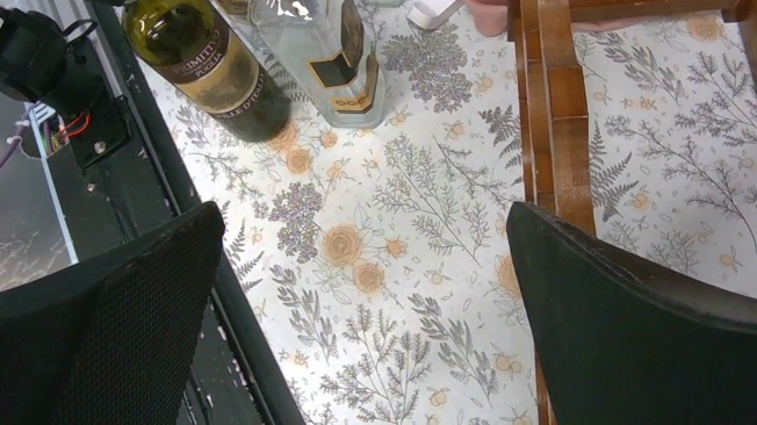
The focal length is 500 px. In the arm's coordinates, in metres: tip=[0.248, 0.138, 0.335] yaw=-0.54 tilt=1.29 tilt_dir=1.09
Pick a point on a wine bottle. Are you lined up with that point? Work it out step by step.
Wine bottle: pixel (181, 36)
Where the gripper would land if lowered straight down: (458, 316)
Offset right in the picture ≈ -0.186 m
Offset up in the picture ≈ 0.200 m
Picture right, in the arm's axes = (cos(yaw), sin(yaw)) = (cos(-0.54), sin(-0.54)) = (0.858, -0.514)
Picture up, in the arm's axes = (-sin(yaw), cos(yaw)) = (0.514, 0.858)
Move = offset right · picture right + offset up · picture up = -0.186 · (0.858, -0.514) + 0.200 · (0.514, 0.858) = (-0.057, 0.267) m
New position = tip + move = (0.248, 0.138) + (-0.057, 0.267) = (0.191, 0.405) m
Length of the move = √((-0.057)² + 0.267²) = 0.273 m
Lined up (within 0.02 m)? 0.273 ≥ 0.02, so no
